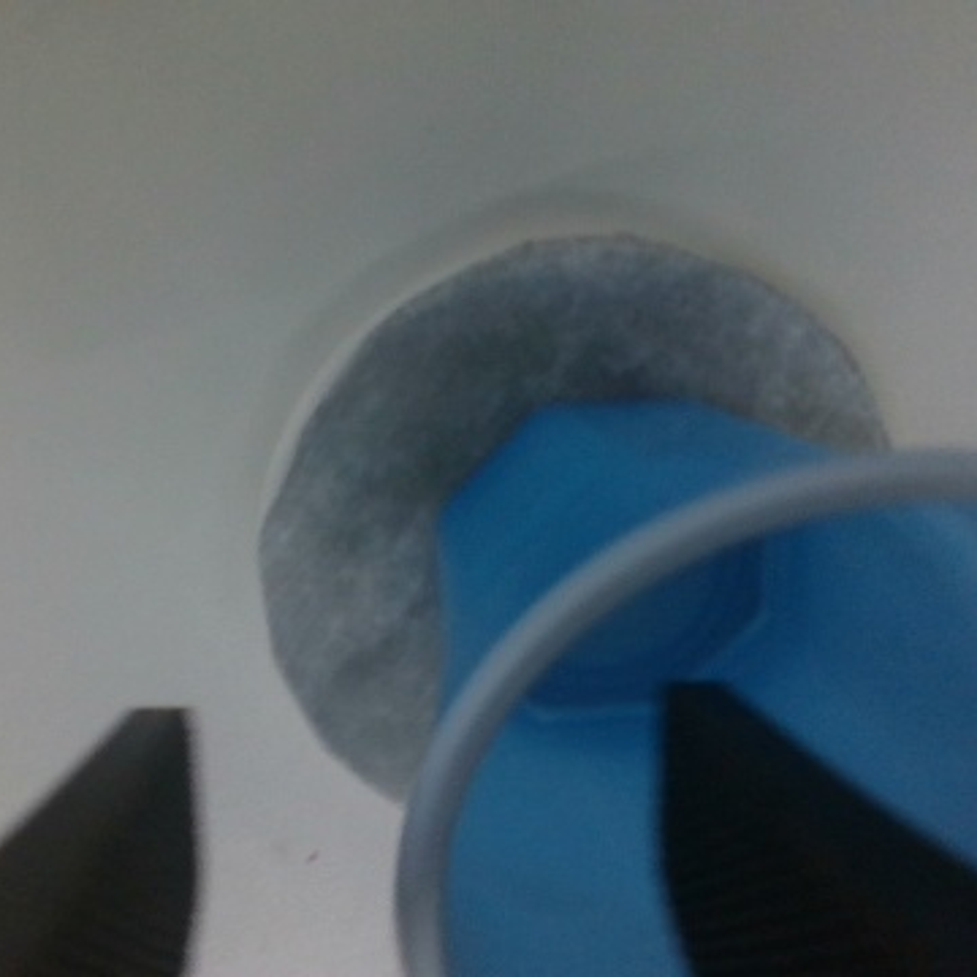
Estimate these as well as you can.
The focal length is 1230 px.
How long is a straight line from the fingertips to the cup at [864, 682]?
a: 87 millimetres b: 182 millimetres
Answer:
a
